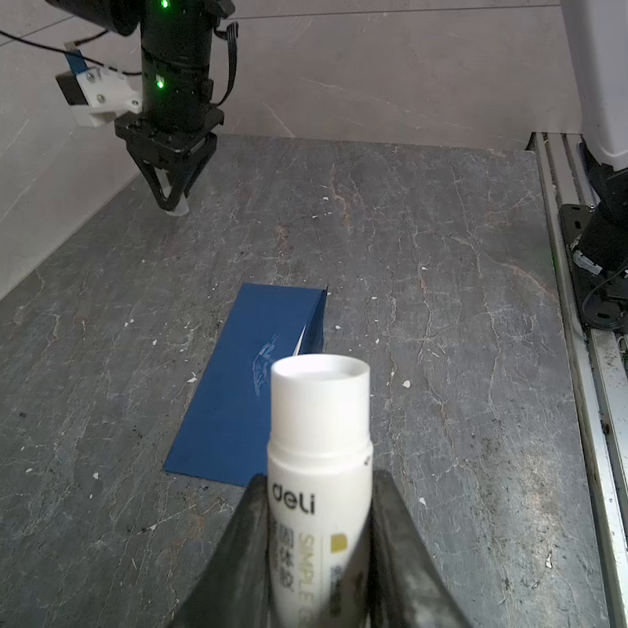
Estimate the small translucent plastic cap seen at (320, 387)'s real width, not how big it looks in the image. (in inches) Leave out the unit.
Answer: 0.8
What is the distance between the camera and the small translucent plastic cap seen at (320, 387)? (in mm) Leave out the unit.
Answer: 72
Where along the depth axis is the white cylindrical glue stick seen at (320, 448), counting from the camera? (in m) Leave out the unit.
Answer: 0.072
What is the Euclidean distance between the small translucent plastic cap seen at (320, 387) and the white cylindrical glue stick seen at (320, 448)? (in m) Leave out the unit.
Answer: 0.012
